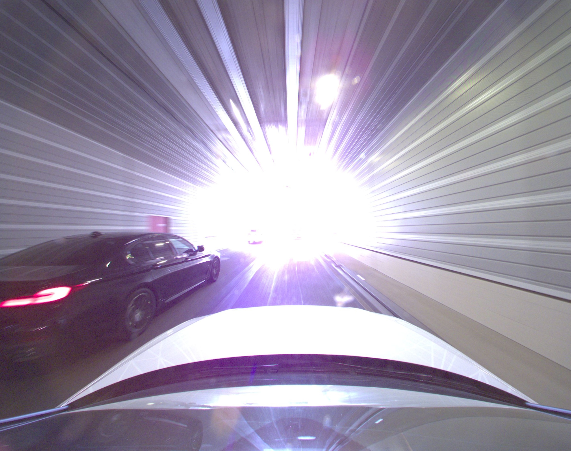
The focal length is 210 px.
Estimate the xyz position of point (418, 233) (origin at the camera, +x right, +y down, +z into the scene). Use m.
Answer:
(2.80, 0.21, 4.64)

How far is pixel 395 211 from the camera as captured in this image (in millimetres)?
5578

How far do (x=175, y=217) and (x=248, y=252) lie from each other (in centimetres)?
420

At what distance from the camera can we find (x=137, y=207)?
26.3ft

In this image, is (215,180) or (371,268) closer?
(371,268)

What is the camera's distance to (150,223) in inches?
352

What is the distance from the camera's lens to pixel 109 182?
268 inches

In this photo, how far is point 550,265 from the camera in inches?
89.6

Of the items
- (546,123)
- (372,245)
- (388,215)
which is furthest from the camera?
(372,245)

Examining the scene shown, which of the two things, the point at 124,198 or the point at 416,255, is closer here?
the point at 416,255

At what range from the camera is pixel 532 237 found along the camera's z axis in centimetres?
245

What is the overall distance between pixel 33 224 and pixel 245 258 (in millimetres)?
6643

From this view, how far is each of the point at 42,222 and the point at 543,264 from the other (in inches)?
354

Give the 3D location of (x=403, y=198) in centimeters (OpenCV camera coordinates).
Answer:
(279, -62, 524)

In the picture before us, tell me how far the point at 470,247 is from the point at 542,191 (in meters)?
1.18

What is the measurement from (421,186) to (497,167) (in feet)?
5.38

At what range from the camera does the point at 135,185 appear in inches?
314

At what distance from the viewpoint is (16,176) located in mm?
4545

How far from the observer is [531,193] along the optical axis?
2458 mm

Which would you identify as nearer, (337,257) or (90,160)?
(90,160)

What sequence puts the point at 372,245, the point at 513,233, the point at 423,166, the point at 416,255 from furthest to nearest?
1. the point at 372,245
2. the point at 416,255
3. the point at 423,166
4. the point at 513,233

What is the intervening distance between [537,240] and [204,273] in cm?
594

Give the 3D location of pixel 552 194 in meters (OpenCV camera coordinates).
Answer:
(2.79, -0.31, 2.26)
